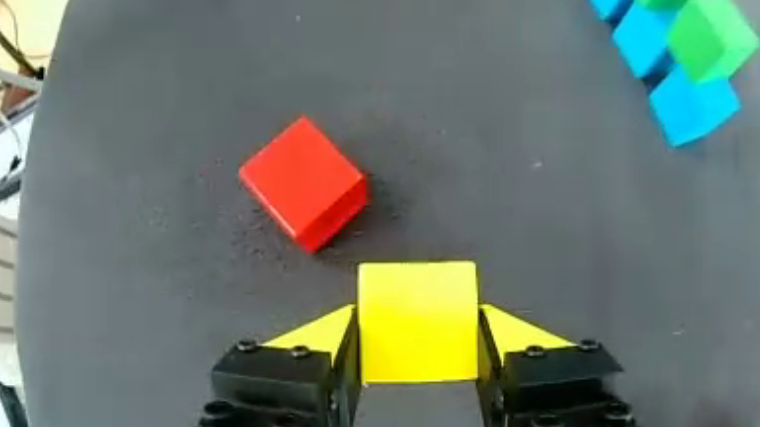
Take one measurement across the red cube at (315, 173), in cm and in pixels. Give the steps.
Real span ≈ 3.0 cm
Edge pixels: (272, 217), (339, 150)
Span in pixels = √((339 - 272)² + (217 - 150)²) = 95 px
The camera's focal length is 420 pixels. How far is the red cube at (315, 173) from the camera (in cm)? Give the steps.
Depth = focal length · real span / span in pixels = 420 · 3.0 / 95 = 13.3 cm
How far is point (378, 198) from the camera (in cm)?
15.7
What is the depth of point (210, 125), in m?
0.16
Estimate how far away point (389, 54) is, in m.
0.18
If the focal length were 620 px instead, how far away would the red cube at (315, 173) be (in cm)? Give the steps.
Depth = focal length · real span / span in pixels = 620 · 3.0 / 95 = 19.6 cm
